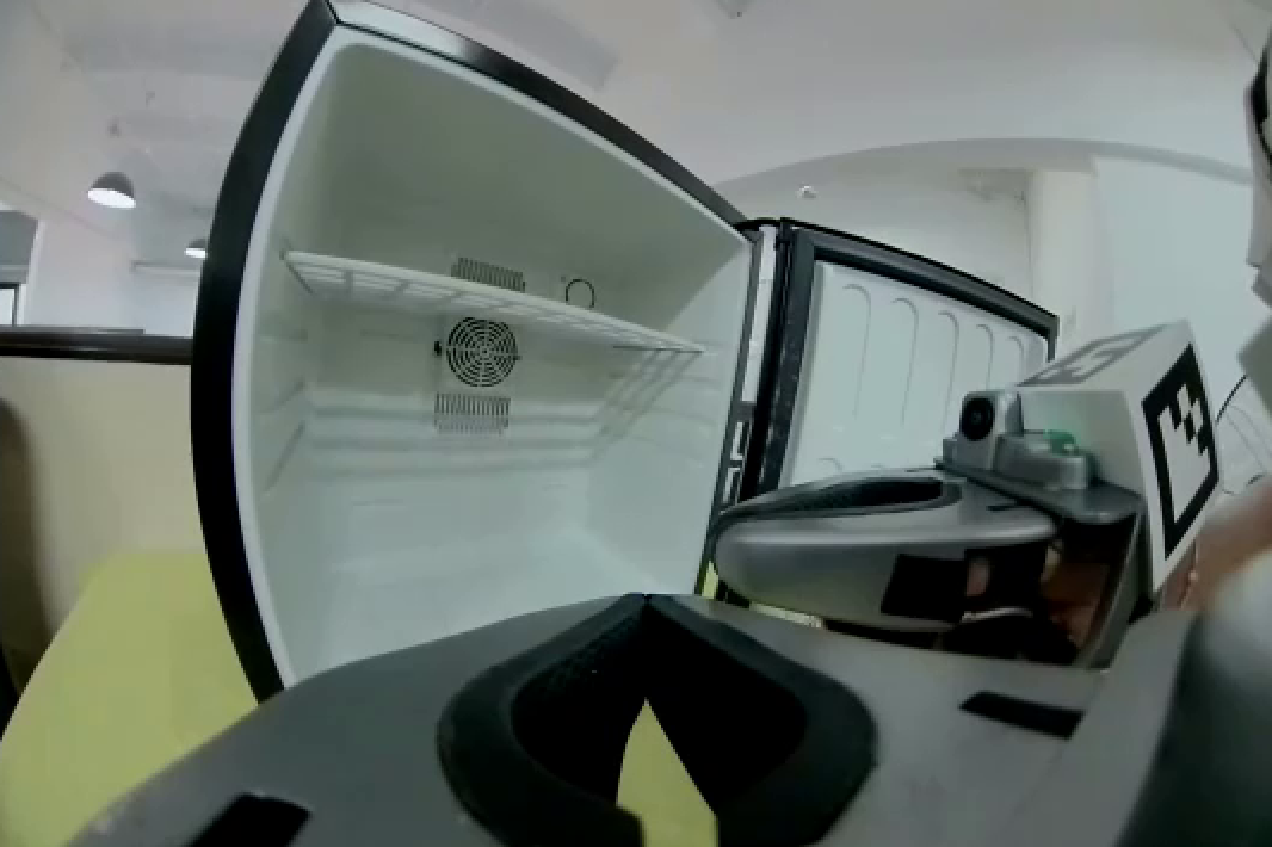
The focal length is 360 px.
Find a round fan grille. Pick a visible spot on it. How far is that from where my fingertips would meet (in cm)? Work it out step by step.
Where the fingertips would meet: pixel (670, 582), depth ~ 11.0 cm
Round fan grille: pixel (476, 351), depth ~ 35.8 cm
Forward = object depth - fingertip depth = 35.8 - 11.0 = 24.8 cm
Right of the fingertips ~ -18.8 cm
Down from the fingertips ~ -12.3 cm
Distance = sqrt(forward**2 + right**2 + down**2) = sqrt(24.8**2 + (-18.8)**2 + (-12.3)**2) = 33.5 cm
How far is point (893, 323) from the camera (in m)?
0.32
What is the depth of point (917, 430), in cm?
32.8
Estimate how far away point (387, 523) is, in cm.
32.1
